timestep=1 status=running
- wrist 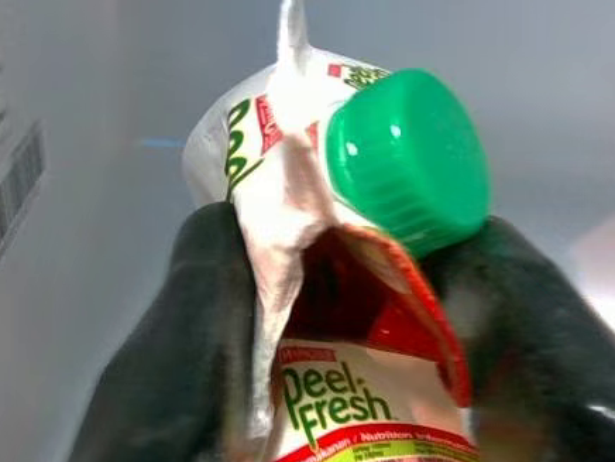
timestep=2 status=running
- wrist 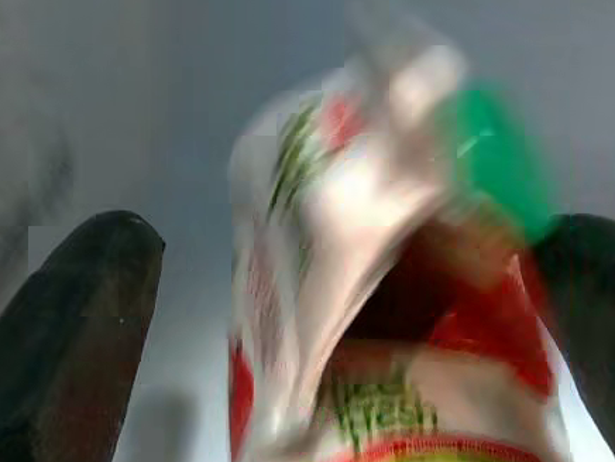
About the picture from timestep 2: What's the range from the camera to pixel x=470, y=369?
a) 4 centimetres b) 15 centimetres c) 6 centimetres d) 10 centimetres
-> d)
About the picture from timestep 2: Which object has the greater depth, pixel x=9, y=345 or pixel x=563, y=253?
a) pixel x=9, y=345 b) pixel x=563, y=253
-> b)
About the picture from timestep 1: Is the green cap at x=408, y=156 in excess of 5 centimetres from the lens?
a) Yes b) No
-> a)
